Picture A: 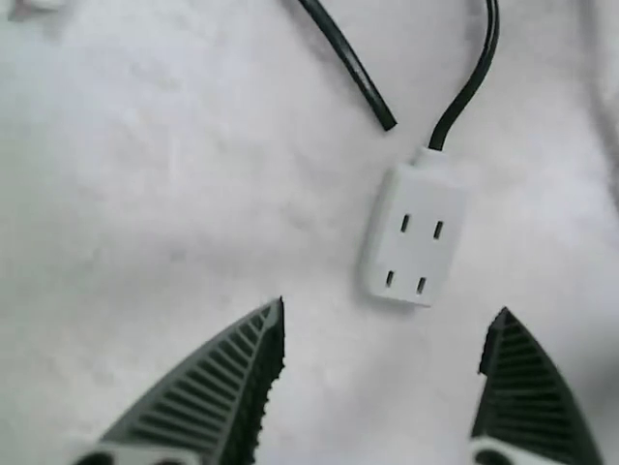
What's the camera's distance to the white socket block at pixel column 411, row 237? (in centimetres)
16.4 centimeters
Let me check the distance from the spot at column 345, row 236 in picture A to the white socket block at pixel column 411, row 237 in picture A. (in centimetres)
2.4 centimeters
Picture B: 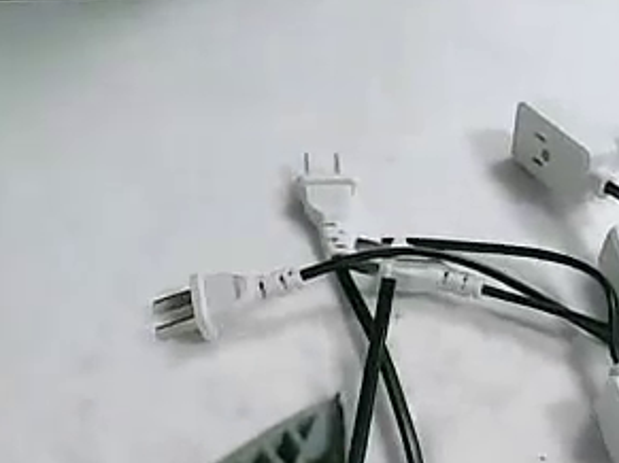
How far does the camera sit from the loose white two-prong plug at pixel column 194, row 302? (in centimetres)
30.6 centimeters
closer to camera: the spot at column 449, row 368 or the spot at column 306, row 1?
the spot at column 449, row 368
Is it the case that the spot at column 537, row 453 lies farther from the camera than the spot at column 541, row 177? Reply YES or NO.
NO
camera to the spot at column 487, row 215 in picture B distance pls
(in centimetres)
34.4 centimeters
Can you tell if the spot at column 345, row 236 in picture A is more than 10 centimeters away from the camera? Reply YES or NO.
YES
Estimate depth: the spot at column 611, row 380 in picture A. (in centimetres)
18.8 centimeters
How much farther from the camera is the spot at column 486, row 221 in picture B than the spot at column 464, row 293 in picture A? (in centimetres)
16.9 centimeters
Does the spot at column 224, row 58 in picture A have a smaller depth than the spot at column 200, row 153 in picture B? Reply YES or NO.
YES
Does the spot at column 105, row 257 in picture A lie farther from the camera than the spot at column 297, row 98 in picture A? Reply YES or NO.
YES
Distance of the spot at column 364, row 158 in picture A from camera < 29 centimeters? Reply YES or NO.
YES
